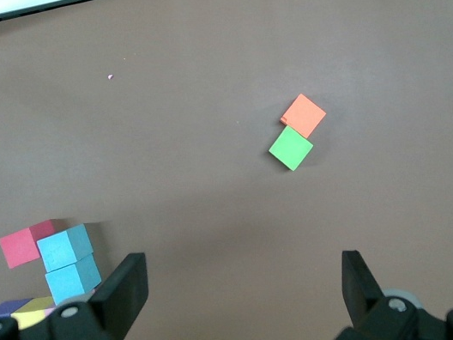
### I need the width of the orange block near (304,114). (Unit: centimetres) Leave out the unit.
5.7

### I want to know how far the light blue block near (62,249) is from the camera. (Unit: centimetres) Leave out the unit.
60.5

